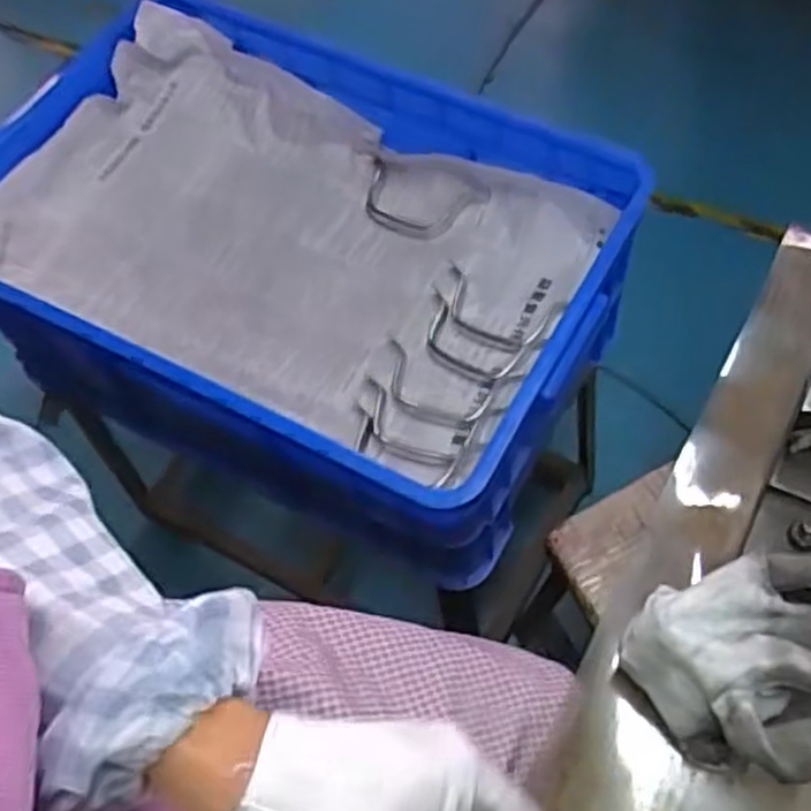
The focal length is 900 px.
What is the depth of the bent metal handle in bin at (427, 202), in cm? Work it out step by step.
Edges: (365, 198), (489, 198)
Real span ≈ 11.6 cm
Span in the image = 489 − 365 = 124 px
Distance = focal length × real span ÷ span in the image = 900 × 11.6 ÷ 124 = 84.2 cm
